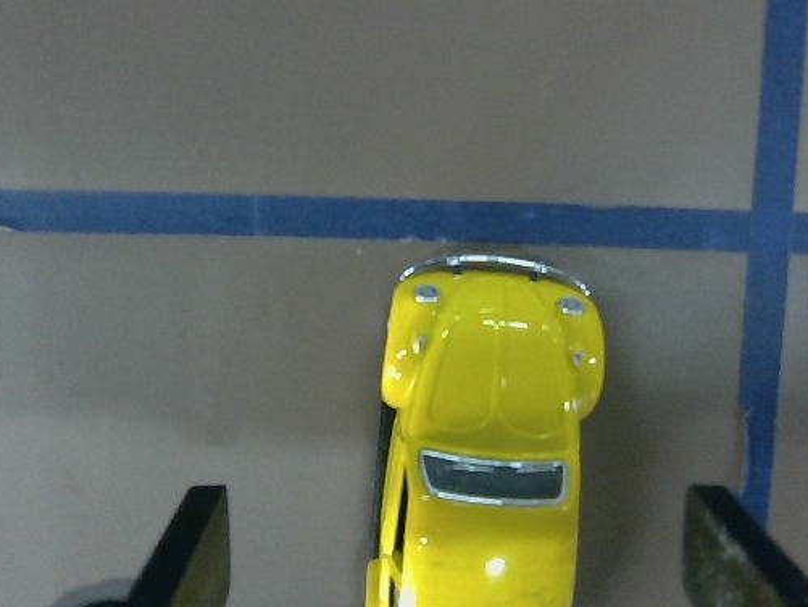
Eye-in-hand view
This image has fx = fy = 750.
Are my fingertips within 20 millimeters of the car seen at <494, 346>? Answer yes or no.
No.

